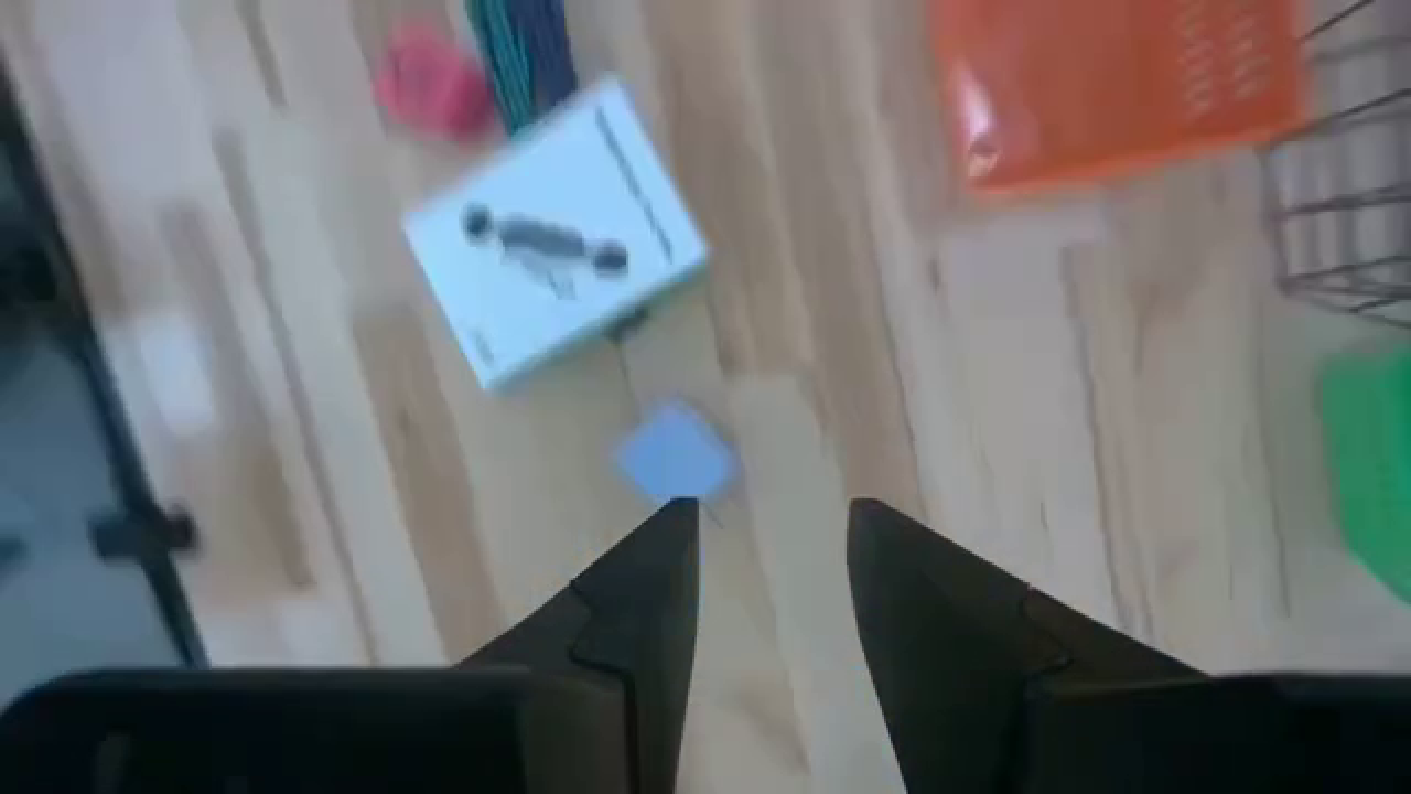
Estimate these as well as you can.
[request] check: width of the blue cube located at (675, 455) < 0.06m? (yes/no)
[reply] yes
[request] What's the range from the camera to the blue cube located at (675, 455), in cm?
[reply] 31.4
